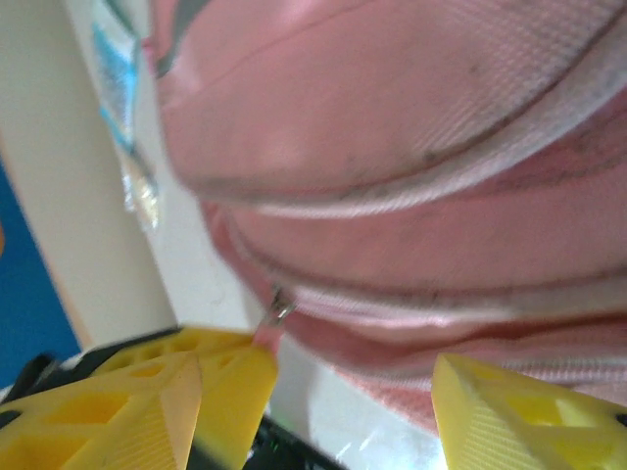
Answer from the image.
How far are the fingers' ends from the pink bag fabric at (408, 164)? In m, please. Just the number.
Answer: 0.059
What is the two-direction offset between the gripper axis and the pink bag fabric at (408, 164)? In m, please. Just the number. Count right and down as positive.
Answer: 0.024, -0.043
